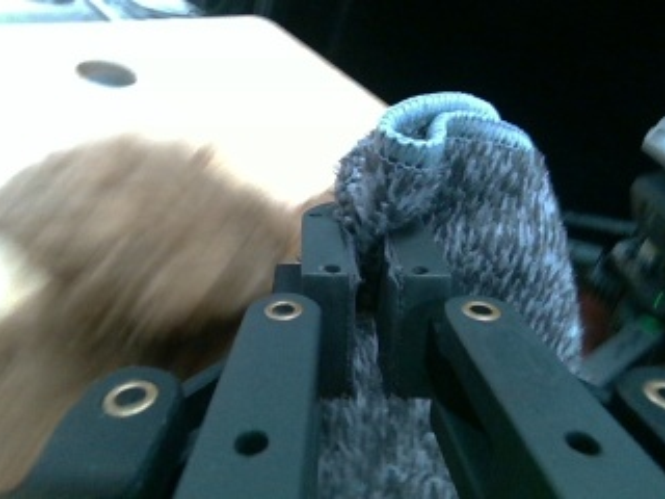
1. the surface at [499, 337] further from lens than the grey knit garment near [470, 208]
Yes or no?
No.
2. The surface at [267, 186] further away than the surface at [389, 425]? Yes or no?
Yes.
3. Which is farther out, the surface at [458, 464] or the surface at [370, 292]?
surface at [370, 292]
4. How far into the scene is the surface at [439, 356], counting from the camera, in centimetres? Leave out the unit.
8.1
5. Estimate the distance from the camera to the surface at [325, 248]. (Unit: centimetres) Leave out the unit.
9.3
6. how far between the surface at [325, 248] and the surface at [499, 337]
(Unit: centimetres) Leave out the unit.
3.8
